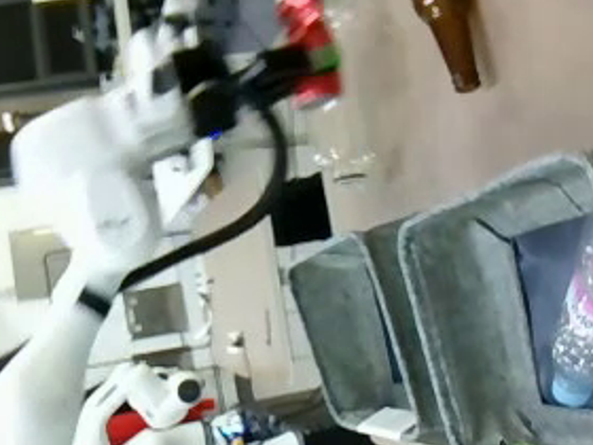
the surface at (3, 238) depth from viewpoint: 517 centimeters
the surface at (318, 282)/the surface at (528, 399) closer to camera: the surface at (528, 399)
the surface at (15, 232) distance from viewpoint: 520 centimeters
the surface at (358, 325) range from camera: 102 centimeters
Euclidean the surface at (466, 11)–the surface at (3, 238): 501 centimeters
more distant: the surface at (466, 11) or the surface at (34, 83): the surface at (34, 83)
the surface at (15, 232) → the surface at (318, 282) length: 464 centimeters
